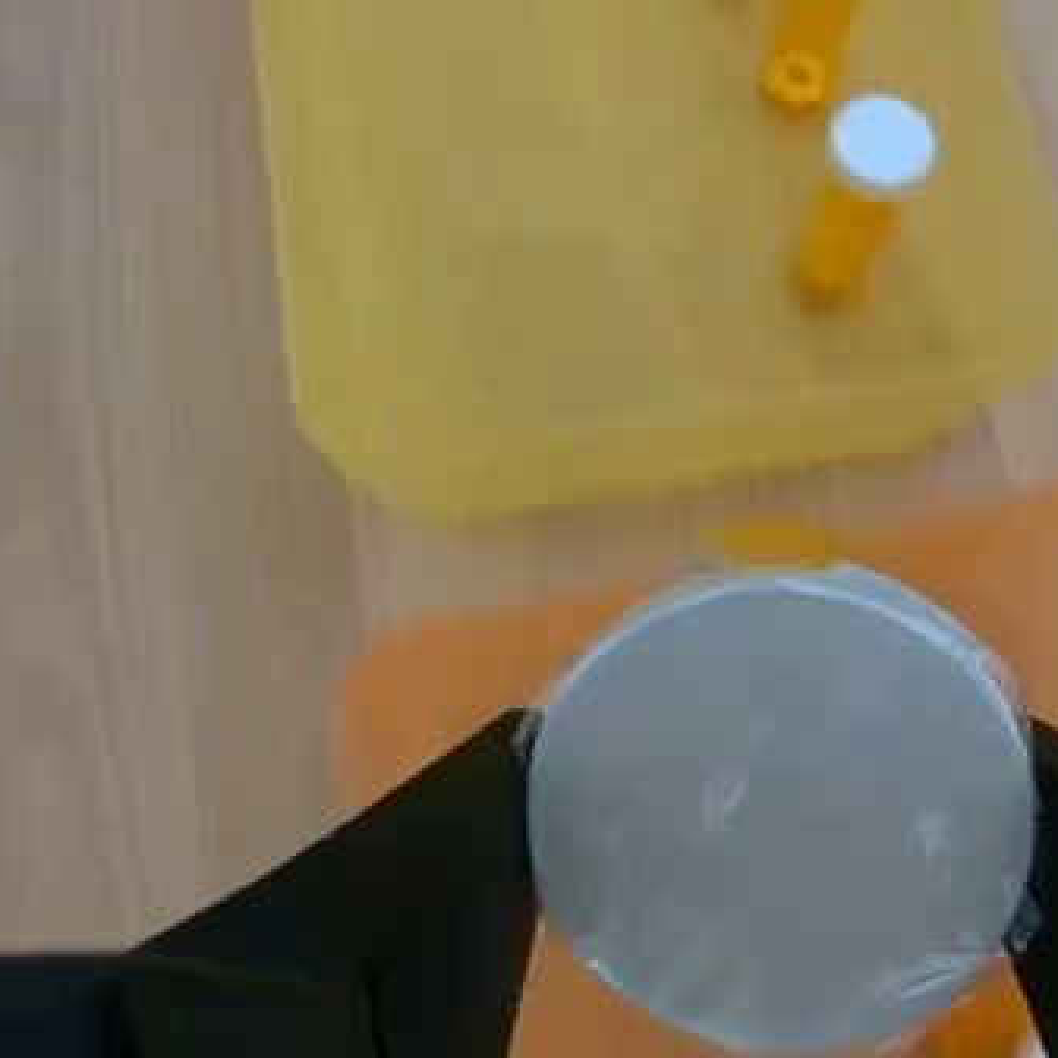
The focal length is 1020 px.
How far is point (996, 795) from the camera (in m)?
0.088
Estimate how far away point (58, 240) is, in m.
0.296
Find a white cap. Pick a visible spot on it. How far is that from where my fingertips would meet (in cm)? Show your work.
Where the fingertips would meet: pixel (751, 747), depth ≈ 10.9 cm
White cap: pixel (883, 136), depth ≈ 25.2 cm
Ahead = object depth - fingertip depth = 25.2 - 10.9 = 14.3 cm
Right of the fingertips ≈ 4.7 cm
Down from the fingertips ≈ -12.6 cm
Distance = √(ahead² + right² + down²) = √(14.3² + 4.7² + (-12.6)²) = 19.6 cm
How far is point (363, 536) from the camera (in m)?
0.281
